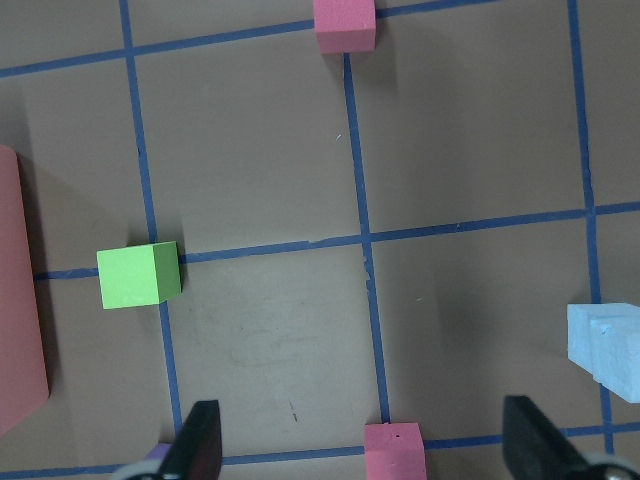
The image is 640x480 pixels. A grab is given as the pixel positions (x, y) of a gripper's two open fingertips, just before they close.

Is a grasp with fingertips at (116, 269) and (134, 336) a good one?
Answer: No

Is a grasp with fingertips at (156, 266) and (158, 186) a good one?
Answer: No

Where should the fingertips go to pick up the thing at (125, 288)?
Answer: [[124, 238], [165, 308]]

